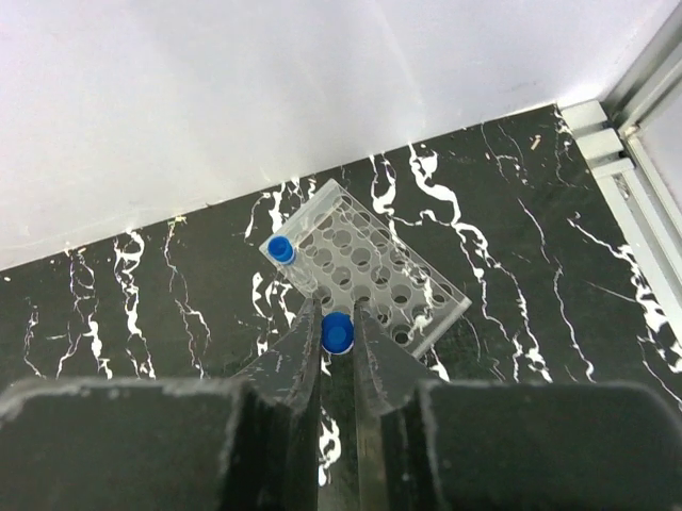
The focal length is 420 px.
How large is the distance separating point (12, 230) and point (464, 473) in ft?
1.246

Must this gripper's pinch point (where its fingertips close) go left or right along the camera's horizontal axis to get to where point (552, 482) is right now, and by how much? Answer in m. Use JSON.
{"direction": "right", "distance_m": 0.017}

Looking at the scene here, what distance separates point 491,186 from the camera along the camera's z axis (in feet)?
1.076

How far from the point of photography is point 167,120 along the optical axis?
0.809 feet

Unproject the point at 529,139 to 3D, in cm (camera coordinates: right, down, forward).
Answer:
(14.9, -9.7, 33.6)

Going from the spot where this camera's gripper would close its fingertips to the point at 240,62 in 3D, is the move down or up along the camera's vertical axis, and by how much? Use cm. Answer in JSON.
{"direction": "up", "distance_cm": 12.5}

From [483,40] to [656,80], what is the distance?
160mm

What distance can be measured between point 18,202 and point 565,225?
1.277ft

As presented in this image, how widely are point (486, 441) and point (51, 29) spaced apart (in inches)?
8.99

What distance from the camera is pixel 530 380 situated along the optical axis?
286 mm

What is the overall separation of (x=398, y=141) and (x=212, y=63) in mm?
165

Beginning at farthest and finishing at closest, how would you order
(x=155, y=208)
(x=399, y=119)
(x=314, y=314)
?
(x=155, y=208)
(x=399, y=119)
(x=314, y=314)

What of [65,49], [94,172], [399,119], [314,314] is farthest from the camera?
[399,119]

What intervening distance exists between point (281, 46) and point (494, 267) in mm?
208

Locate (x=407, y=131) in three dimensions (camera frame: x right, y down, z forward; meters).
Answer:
(0.049, -0.101, 0.328)

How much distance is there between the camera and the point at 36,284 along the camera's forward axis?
350mm

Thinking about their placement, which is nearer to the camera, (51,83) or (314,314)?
(314,314)

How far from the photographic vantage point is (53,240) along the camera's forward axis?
33.6cm

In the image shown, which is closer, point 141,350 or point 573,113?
point 141,350

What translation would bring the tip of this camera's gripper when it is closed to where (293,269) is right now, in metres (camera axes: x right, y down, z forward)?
(-0.038, -0.012, 0.174)

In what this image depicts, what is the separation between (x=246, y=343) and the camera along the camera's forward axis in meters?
0.316

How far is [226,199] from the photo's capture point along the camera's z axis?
0.351m

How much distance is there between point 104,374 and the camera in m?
0.321

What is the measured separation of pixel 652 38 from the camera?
0.976 feet

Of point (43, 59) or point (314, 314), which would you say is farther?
point (43, 59)

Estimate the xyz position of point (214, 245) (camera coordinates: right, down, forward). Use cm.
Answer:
(-10.7, -1.2, 34.1)

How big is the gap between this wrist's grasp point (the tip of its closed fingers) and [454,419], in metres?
0.117
